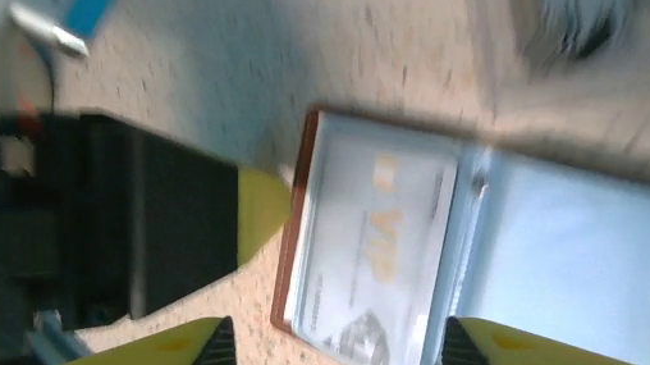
Based on this wrist cam shot, is the pale grey credit card near (383,183) left of where the TCP is now? Yes or no? Answer: No.
would 6.9 centimeters of forward travel leave the gripper short of the pale grey credit card near (383,183)
Yes or no? Answer: Yes.
